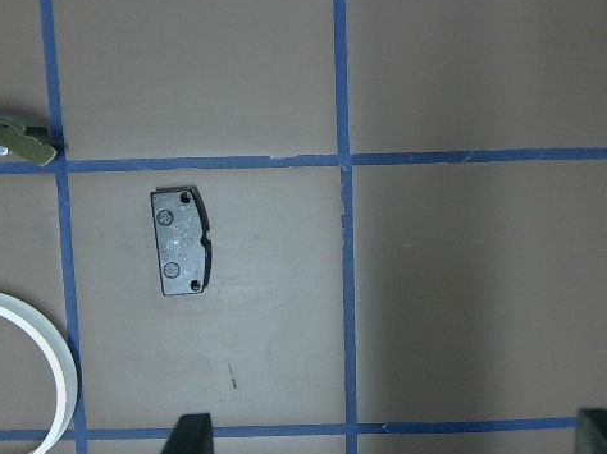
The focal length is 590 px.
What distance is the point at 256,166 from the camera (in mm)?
503

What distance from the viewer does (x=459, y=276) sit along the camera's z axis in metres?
0.505

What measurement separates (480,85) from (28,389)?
1.550 ft

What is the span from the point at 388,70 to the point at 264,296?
21.8 centimetres

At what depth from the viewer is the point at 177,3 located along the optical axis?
0.487 m

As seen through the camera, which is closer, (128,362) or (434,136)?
(434,136)

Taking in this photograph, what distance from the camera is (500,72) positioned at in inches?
18.79

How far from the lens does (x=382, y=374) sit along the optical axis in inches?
20.55

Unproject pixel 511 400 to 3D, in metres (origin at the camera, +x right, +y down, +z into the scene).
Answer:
(0.184, 0.154, 0.518)

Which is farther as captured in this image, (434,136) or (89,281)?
(89,281)

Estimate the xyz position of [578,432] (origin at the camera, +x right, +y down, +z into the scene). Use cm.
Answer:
(6.7, 5.0, 14.1)

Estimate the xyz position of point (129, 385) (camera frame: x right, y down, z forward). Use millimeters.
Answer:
(-152, 140, 539)

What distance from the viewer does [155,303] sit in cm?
52.7

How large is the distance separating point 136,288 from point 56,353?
3.34 inches

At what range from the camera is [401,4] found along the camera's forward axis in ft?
1.559

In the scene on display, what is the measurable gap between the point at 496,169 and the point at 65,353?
401mm

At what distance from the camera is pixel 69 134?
1.673 feet

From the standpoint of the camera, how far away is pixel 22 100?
1.667 ft

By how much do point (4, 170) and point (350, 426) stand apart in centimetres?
37.0

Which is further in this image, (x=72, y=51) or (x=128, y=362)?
(x=128, y=362)

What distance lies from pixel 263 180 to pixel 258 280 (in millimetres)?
86
